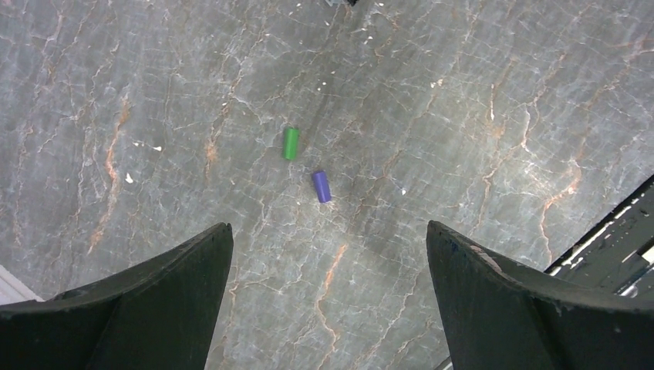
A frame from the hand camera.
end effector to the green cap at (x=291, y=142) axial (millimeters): 159
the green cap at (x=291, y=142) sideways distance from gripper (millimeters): 37 to the left
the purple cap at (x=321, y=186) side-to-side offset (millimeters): 8 to the left
